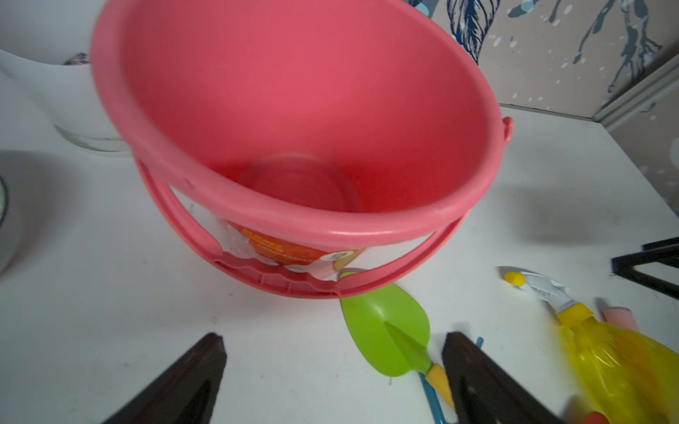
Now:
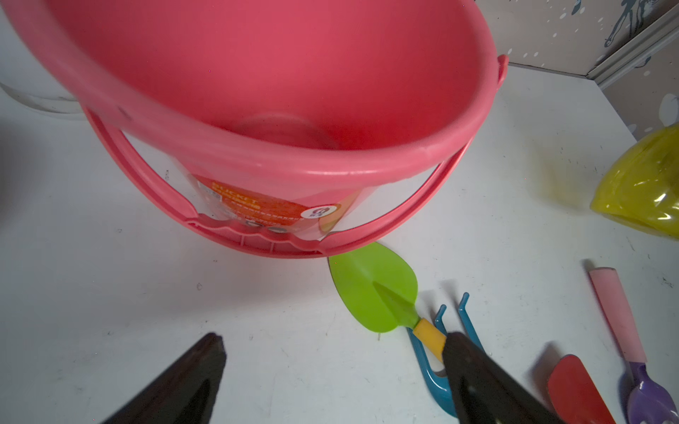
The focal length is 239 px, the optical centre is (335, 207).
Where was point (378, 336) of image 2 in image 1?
[389, 380]
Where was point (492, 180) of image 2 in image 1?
[502, 220]
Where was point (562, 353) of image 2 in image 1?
[587, 409]
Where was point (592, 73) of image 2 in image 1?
[598, 116]
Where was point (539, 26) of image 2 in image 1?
[542, 74]
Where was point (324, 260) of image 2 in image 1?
[337, 300]
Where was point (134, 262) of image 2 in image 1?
[156, 293]
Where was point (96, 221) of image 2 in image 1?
[125, 252]
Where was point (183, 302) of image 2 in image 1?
[198, 335]
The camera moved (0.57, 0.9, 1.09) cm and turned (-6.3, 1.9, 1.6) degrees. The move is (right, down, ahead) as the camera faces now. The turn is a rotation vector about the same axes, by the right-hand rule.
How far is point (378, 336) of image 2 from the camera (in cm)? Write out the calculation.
Match in image 1: (389, 380)
Lens distortion: small, but non-square pixels can throw off triangulation
Depth: about 22.9 cm
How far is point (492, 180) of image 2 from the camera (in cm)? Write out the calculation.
Match in image 1: (502, 220)
Lens distortion: small
Without the rotation = (502, 220) rotated by (6.3, -1.9, -1.6) degrees = (491, 189)
Parallax in y = 189 - 180 = 9 px, too small to triangulate
Depth: about 35.1 cm
